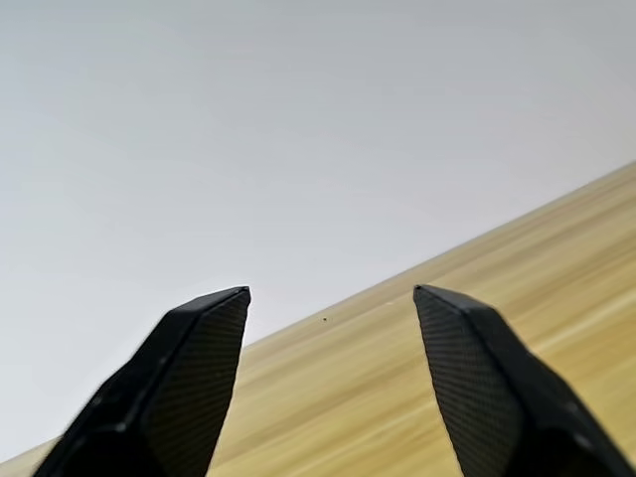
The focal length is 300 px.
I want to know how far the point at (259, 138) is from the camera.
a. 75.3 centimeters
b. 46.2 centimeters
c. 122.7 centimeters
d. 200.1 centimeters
b.
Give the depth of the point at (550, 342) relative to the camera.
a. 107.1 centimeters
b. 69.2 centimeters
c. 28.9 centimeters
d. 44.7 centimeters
c.
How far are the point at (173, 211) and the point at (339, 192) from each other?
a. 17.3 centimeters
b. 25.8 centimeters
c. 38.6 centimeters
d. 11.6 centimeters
b.
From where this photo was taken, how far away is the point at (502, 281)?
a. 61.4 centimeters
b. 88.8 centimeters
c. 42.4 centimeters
c.
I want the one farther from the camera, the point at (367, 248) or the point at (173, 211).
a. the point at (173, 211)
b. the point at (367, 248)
b.
